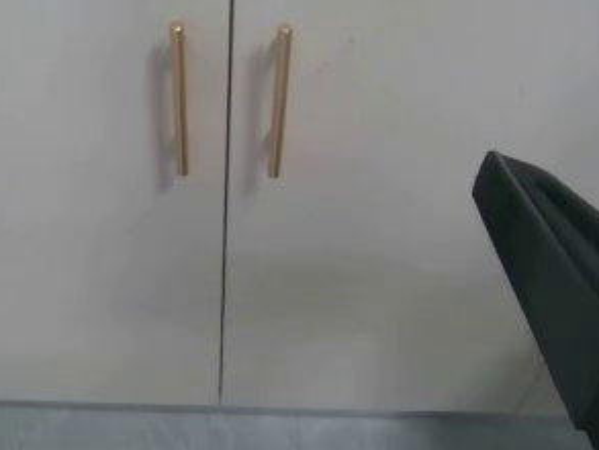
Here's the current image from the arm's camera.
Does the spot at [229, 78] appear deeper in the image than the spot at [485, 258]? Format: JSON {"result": false}
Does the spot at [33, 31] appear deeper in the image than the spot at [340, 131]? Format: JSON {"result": false}
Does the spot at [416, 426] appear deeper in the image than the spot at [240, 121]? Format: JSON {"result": true}
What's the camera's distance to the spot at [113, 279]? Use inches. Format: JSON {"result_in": 27.8}
